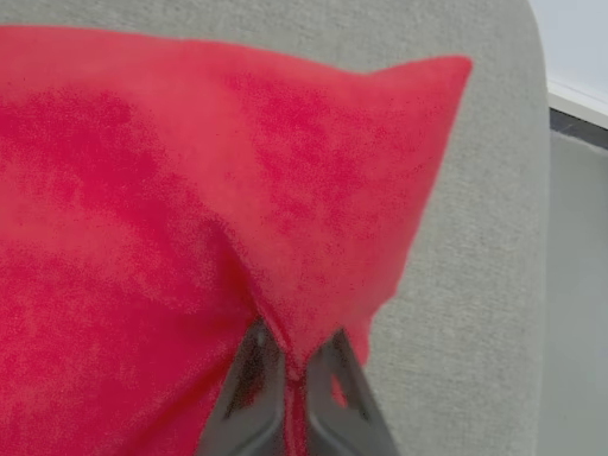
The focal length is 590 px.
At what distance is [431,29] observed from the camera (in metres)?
0.269

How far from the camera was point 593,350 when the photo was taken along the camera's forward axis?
68.3cm

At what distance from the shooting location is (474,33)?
0.923 ft

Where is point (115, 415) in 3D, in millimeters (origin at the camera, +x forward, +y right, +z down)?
(130, -44, 44)

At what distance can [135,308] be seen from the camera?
138 mm

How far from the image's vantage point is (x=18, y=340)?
13.2cm

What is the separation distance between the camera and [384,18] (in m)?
0.258

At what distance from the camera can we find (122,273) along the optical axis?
139 mm

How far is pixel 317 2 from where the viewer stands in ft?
0.805

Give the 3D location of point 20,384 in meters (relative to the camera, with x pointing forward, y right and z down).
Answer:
(0.129, -0.066, 0.036)

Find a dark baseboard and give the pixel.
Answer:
(586, 132)
